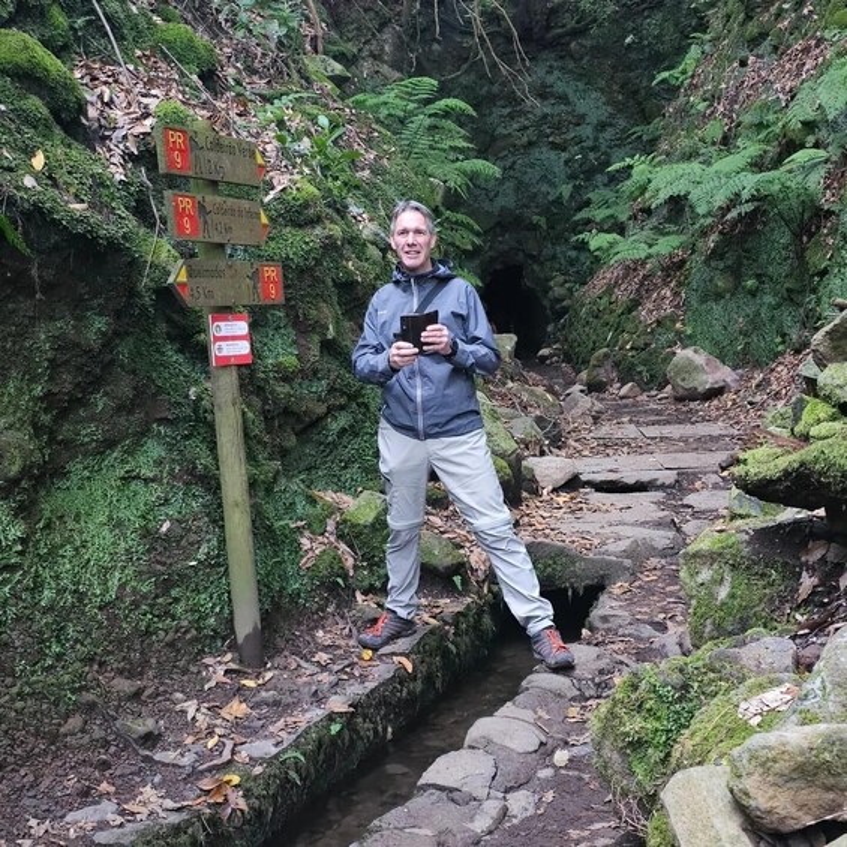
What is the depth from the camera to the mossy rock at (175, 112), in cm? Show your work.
Edge pixels: (153, 112), (197, 117)
Physical size parallel to the image plane: about 27.4 cm
Size in the image = sqrt((197 - 153)^2 + (117 - 112)^2) = 44 px
Focal length: about 860 px
Distance = focal length * physical size / size in the image = 860 * 27.4 / 44 = 535.5 cm
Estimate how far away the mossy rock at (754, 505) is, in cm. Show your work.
Edge pixels: (730, 490), (783, 511)
Physical size parallel to the image plane: about 29.5 cm
Size in the image = sqrt((783 - 730)^2 + (511 - 490)^2) = 57 px
Distance = focal length * physical size / size in the image = 860 * 29.5 / 57 = 445.1 cm
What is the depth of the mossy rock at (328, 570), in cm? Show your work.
Edge pixels: (307, 572), (348, 572)
Physical size parallel to the image plane: about 22.5 cm
Size in the image = 348 - 307 = 41 px
Distance = focal length * physical size / size in the image = 860 * 22.5 / 41 = 472.0 cm
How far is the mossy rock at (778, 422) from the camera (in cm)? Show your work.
Edge pixels: (762, 421), (792, 421)
Physical size parallel to the image plane: about 19.8 cm
Size in the image = 792 - 762 = 30 px
Distance = focal length * physical size / size in the image = 860 * 19.8 / 30 = 567.6 cm
